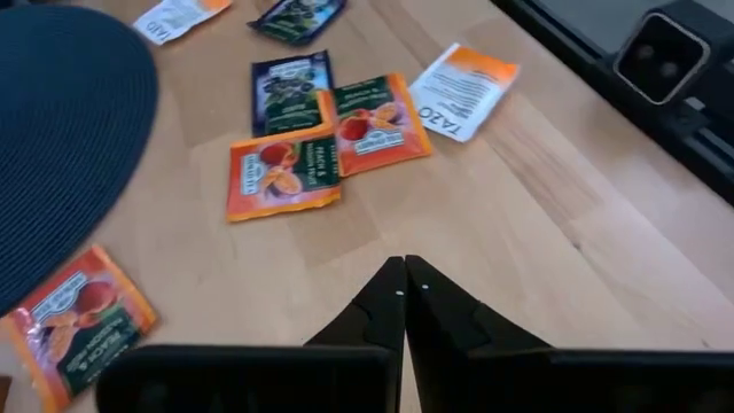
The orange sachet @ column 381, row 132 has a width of 57 mm.
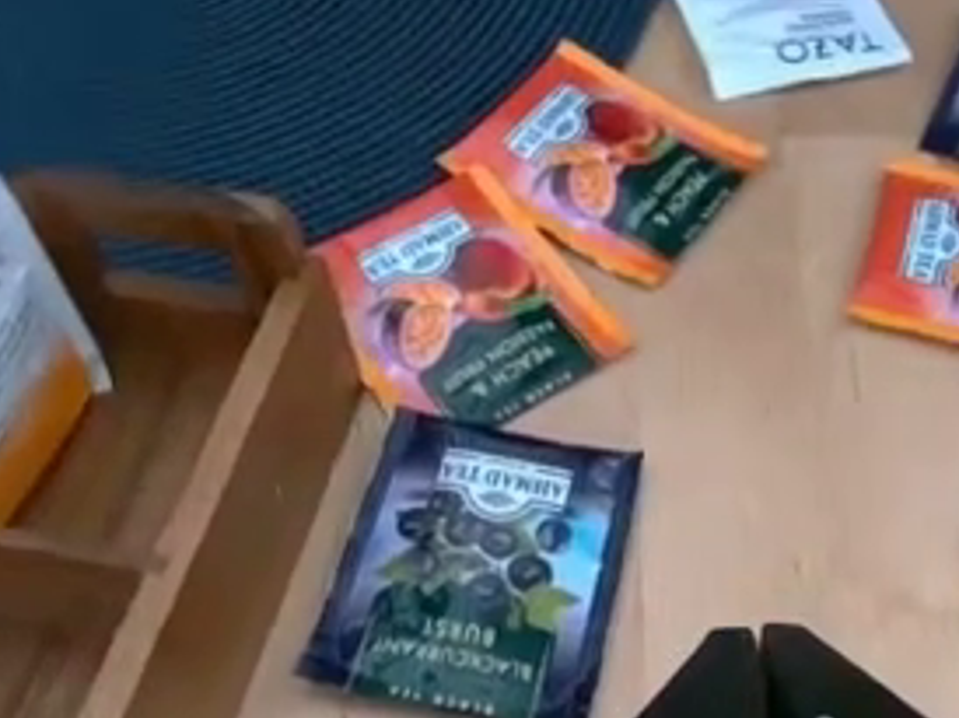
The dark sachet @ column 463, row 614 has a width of 62 mm.
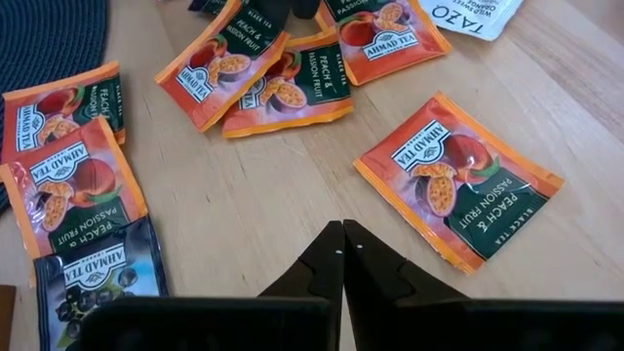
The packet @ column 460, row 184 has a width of 74 mm.
